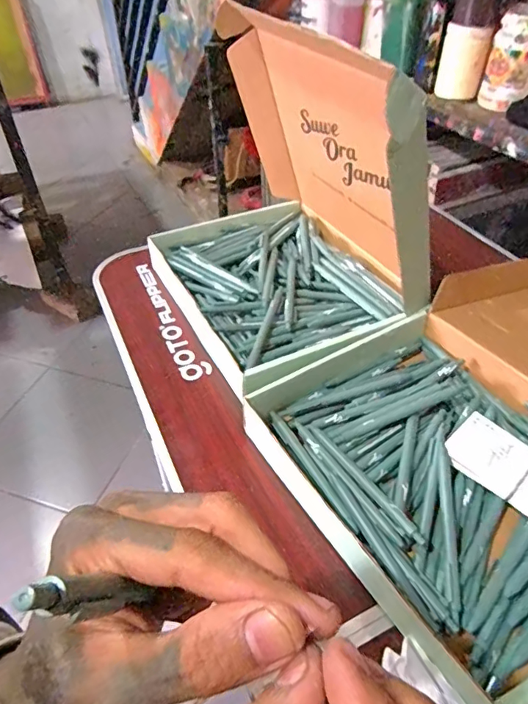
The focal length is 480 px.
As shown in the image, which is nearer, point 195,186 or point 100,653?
point 100,653

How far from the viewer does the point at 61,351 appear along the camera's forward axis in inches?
61.21

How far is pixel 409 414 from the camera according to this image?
1.544 feet

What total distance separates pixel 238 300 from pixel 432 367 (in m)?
0.238

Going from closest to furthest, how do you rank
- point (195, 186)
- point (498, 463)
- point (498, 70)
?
point (498, 463)
point (498, 70)
point (195, 186)

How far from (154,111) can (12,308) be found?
1.090 metres

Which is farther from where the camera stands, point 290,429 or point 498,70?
point 498,70

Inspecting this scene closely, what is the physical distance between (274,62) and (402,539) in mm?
557

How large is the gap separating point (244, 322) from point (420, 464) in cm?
25.1

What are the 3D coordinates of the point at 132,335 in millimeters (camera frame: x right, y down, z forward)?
(-163, -20, 597)

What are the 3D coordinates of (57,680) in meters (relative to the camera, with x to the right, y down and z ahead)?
(-0.067, 0.107, 0.158)

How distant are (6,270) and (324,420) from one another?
51.49 inches

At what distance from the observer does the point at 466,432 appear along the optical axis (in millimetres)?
440

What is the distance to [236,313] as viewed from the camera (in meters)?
0.574

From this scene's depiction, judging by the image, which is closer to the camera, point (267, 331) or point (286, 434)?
point (286, 434)

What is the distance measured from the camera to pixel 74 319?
1614mm

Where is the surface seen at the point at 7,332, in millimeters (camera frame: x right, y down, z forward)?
(-852, -65, 1606)

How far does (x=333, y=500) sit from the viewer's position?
41.9 cm

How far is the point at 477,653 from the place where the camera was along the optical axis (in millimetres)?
338

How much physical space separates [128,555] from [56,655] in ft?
0.132

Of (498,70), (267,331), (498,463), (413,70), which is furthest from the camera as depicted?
(413,70)

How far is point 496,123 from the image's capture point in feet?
3.012

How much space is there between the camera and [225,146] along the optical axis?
177.1 centimetres
